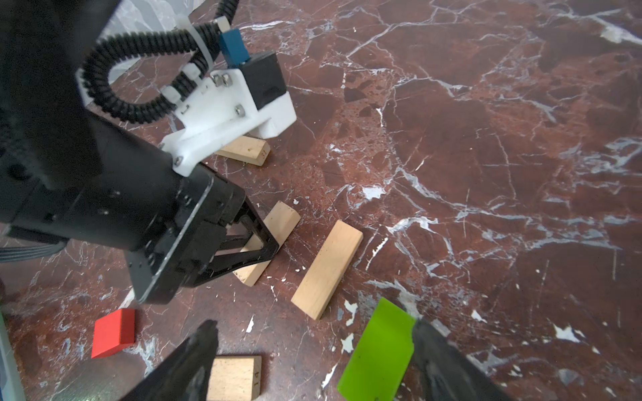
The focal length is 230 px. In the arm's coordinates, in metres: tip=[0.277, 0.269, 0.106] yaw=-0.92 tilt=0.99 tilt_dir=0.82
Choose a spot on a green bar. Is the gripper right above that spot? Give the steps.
Green bar: at (377, 350)
Going straight down, the gripper lands at: (340, 332)
Error right in the image ≈ 0.027 m
Error up in the image ≈ -0.009 m
Image right, in the arm's axes = (cos(yaw), sin(yaw)) = (cos(-0.92), sin(-0.92)) = (0.606, -0.796)
Image up, in the arm's axes = (-sin(yaw), cos(yaw)) = (0.796, 0.606)
Move = error right · image right + error up · image up = 0.027 · (0.606, -0.796) + (-0.009) · (0.796, 0.606) = (0.009, -0.027) m
New position = tip + move = (0.277, 0.269) + (0.009, -0.027) = (0.286, 0.242) m
Distance to move = √(0.009² + (-0.027)²) = 0.028 m
Lined up (within 0.02 m)? 0.028 ≥ 0.02, so no
